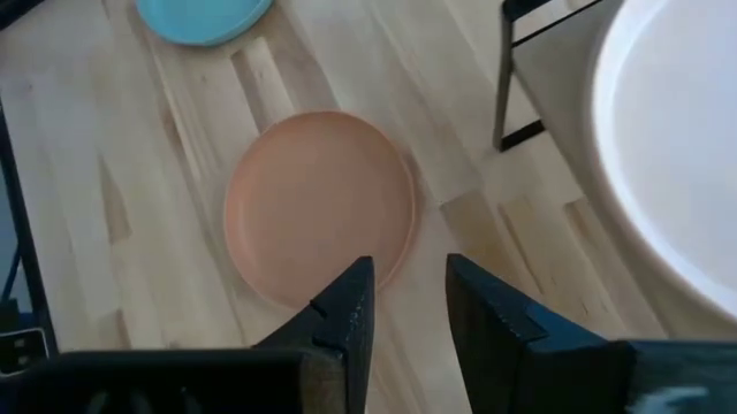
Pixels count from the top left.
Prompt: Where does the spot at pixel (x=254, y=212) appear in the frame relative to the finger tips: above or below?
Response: above

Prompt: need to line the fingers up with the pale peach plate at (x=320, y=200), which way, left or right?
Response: left

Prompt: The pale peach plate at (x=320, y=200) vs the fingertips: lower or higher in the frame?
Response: higher

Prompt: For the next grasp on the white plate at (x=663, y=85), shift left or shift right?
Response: right

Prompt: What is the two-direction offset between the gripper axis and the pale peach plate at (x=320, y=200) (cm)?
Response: left: 6 cm, down: 7 cm

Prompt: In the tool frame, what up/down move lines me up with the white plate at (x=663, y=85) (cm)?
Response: up: 5 cm

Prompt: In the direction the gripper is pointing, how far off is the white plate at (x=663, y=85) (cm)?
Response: 8 cm

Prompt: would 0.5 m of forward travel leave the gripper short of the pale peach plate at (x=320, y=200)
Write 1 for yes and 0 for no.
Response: 0

